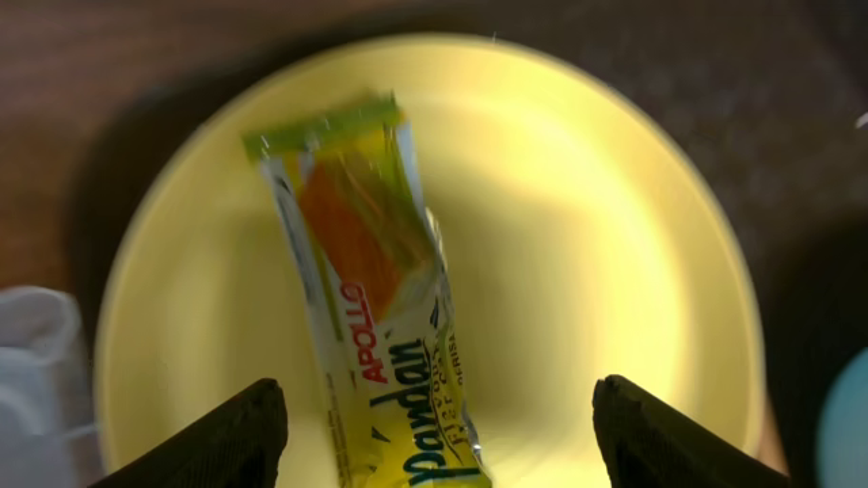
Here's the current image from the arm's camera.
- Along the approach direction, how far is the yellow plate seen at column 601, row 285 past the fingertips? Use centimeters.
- 5.8cm
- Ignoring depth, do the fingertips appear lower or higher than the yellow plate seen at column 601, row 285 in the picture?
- lower
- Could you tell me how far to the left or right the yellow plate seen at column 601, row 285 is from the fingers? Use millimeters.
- right 57mm
